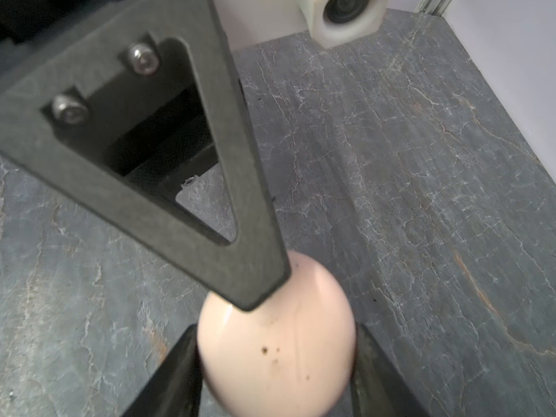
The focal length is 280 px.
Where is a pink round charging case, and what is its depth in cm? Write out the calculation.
Position in the image: (275, 356)
Edge pixels: (208, 387), (351, 309)
Span in pixels = sqrt((351 - 208)^2 + (387 - 309)^2) = 163 px
Actual span ≈ 4.8 cm
Depth = focal length * actual span / span in pixels = 280 * 4.8 / 163 = 8.2 cm
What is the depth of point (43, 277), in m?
0.190
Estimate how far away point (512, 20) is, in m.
0.424
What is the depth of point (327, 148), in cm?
29.9
